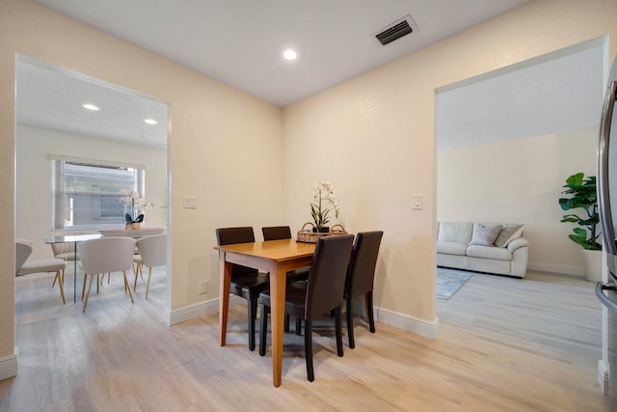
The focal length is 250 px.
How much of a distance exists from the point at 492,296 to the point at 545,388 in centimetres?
179

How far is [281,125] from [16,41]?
2351mm

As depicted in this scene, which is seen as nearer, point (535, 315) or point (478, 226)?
point (535, 315)

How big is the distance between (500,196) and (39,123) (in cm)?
820

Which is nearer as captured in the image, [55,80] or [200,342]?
[200,342]

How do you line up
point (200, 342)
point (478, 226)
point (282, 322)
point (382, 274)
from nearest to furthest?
point (282, 322)
point (200, 342)
point (382, 274)
point (478, 226)

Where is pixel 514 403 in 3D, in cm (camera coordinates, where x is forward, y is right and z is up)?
(137, 115, -110)

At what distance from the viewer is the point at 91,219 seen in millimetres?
4812

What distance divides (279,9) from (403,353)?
8.79 ft

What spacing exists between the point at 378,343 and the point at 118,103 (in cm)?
419

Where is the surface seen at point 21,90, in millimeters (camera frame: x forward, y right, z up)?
(2873, -3362, 1356)

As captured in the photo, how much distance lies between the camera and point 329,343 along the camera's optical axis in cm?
200

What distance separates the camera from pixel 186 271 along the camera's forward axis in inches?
96.0

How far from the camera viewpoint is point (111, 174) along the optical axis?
4957mm

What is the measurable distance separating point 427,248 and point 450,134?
129 inches

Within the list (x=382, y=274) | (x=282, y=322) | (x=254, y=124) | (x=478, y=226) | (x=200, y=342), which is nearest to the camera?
(x=282, y=322)

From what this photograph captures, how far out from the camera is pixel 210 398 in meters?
1.42

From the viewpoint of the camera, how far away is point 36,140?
4.12m

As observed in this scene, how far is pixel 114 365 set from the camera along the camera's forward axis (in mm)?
1696

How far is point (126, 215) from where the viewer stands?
12.2 feet

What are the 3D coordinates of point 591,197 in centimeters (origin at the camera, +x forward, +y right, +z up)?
(367, 423, 13)

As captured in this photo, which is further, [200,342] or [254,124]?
[254,124]

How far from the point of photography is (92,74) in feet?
6.22
